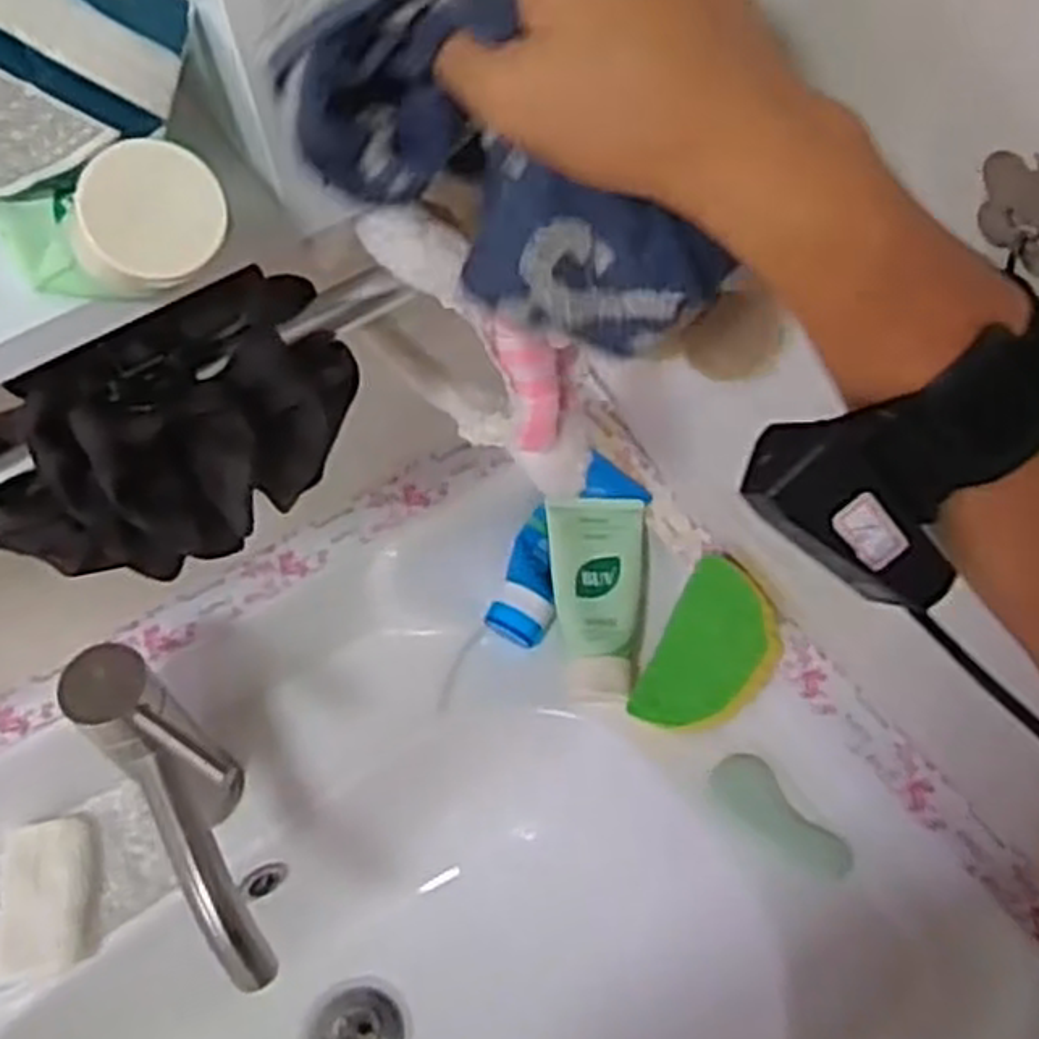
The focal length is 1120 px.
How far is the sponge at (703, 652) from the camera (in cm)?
70.3
